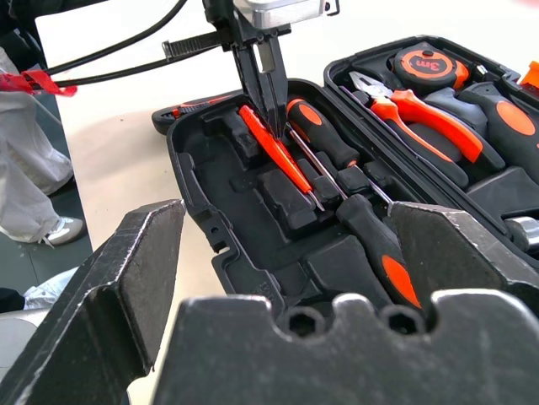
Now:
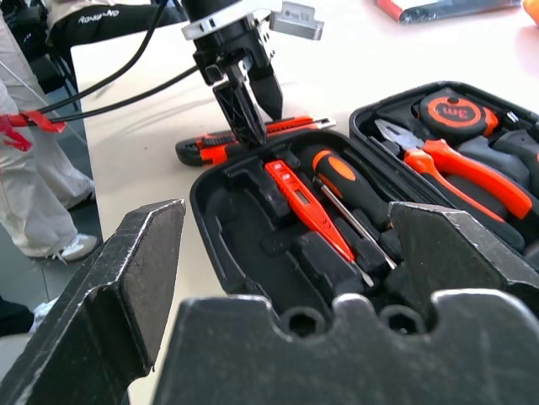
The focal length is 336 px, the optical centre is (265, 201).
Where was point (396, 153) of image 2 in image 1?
[364, 102]
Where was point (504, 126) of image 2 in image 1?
[474, 78]
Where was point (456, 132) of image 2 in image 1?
[425, 83]
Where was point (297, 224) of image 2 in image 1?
[265, 164]
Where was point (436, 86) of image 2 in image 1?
[414, 40]
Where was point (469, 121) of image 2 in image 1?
[439, 73]
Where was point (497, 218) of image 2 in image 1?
[450, 161]
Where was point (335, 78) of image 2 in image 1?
[319, 34]
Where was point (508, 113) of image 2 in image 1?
[478, 66]
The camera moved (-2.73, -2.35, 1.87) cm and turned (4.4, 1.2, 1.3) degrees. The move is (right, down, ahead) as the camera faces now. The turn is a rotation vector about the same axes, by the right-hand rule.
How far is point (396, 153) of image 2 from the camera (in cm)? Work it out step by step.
Match in image 1: (364, 102)
Lens distortion: small
Corrected for the turn = (364, 102) rotated by (-4.4, -1.2, -1.3) degrees = (353, 128)
Parallax in x = 353 - 396 = -43 px
Pixels from centre = 353 - 265 = 88 px
Depth = (focal length * move right - pixels from centre * move ahead) / parallax = (336 * (-2.73) - 88 * 1.87) / (-43) = (-917.28 - 164.56) / (-43) = -1081.84 / (-43) = 25.2 cm
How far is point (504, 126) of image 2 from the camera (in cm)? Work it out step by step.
Match in image 1: (474, 78)
Lens distortion: small
Corrected for the turn = (474, 78) rotated by (-4.4, -1.2, -1.3) degrees = (457, 103)
Parallax in x = 457 - 504 = -47 px
Pixels from centre = 457 - 265 = 192 px
Depth = (focal length * move right - pixels from centre * move ahead) / parallax = (336 * (-2.73) - 192 * 1.87) / (-47) = (-917.28 - 359.04) / (-47) = -1276.32 / (-47) = 27.2 cm
